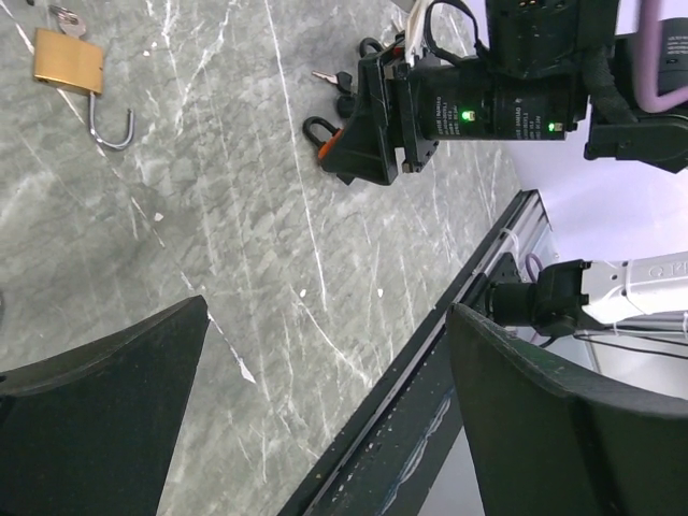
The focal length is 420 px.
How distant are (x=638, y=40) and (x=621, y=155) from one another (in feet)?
0.217

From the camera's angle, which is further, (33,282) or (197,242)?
(197,242)

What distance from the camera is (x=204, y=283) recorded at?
1.060ft

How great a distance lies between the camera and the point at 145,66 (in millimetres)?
305

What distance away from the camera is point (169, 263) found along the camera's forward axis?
1.002 feet

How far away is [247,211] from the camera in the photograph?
355 millimetres

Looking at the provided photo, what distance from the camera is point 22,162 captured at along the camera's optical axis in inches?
9.82

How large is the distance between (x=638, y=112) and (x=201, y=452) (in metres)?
0.369

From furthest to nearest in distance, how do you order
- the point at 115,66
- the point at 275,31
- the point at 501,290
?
the point at 501,290 → the point at 275,31 → the point at 115,66

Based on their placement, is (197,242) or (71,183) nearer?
(71,183)

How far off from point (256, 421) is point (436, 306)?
279 millimetres

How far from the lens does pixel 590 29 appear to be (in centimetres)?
23.3

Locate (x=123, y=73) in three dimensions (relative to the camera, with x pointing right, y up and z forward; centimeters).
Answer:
(-15.5, 13.2, 29.4)

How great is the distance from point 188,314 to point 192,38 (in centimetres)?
28.8

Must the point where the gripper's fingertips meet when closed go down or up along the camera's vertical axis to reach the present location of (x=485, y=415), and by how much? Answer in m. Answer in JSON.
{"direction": "down", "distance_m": 0.022}

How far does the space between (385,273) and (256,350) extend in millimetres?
180

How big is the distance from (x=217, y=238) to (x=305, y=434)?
19.1 cm

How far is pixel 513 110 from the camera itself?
0.288 meters

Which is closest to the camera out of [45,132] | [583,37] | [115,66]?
[583,37]

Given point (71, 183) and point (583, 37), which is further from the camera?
point (71, 183)

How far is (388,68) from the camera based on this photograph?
0.294 m

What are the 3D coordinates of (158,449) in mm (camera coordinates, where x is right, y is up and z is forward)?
(-50, -51, 113)

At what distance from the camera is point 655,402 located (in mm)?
66

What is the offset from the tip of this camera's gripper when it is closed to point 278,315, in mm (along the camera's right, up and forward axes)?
(-50, -30, 219)

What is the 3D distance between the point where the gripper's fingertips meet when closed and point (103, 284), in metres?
0.196

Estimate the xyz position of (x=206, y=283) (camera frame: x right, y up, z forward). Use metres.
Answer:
(-0.105, -0.017, 0.324)

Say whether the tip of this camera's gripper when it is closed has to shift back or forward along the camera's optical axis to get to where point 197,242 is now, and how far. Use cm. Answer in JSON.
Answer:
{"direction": "forward", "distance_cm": 17.2}
